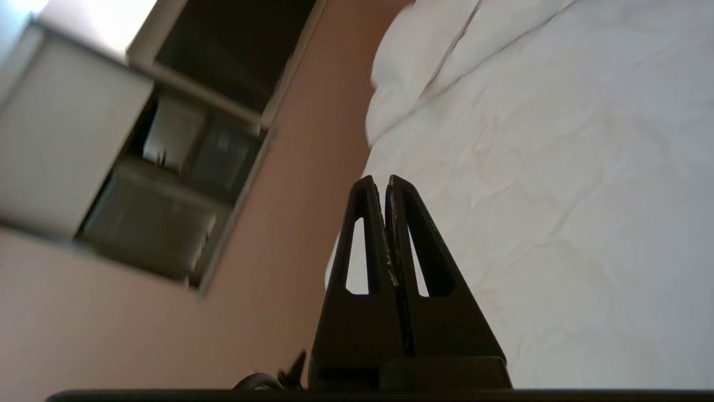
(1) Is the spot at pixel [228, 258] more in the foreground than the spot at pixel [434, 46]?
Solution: No
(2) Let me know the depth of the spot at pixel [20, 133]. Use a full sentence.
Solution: The range from the camera to the spot at pixel [20, 133] is 201 cm.
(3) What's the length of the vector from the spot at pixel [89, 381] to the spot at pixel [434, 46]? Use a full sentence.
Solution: The vector from the spot at pixel [89, 381] to the spot at pixel [434, 46] has a length of 250 cm.
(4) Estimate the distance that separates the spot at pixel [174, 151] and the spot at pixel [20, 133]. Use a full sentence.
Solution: The spot at pixel [174, 151] and the spot at pixel [20, 133] sit about 77 cm from each other.
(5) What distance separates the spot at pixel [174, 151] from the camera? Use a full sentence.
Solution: From the look of it, the spot at pixel [174, 151] is 232 cm from the camera.
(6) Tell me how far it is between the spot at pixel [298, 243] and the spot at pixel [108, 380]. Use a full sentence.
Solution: The distance from the spot at pixel [298, 243] to the spot at pixel [108, 380] is 134 cm.
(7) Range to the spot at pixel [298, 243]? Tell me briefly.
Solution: The depth of the spot at pixel [298, 243] is 252 cm.
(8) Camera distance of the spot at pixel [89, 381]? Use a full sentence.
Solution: From the viewpoint of this photo, the spot at pixel [89, 381] is 202 cm away.
